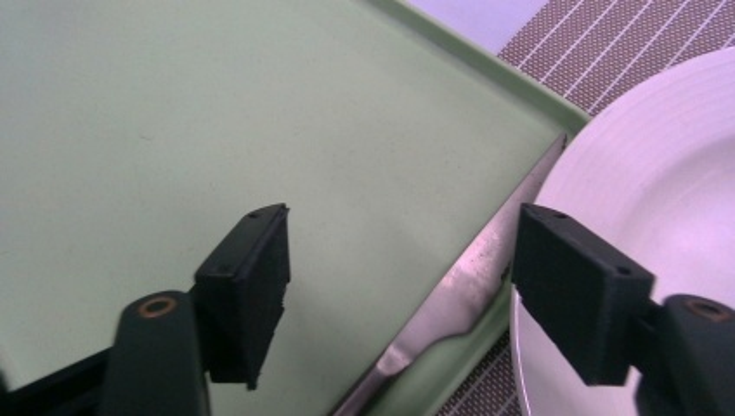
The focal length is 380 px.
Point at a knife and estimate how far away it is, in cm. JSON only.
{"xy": [448, 314], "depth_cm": 15.4}
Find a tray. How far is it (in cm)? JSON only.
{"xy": [193, 113], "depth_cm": 20.2}
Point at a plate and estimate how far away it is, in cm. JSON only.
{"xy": [642, 181], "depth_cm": 13.2}
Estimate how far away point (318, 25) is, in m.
0.206
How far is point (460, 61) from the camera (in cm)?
18.6
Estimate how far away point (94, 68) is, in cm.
22.2
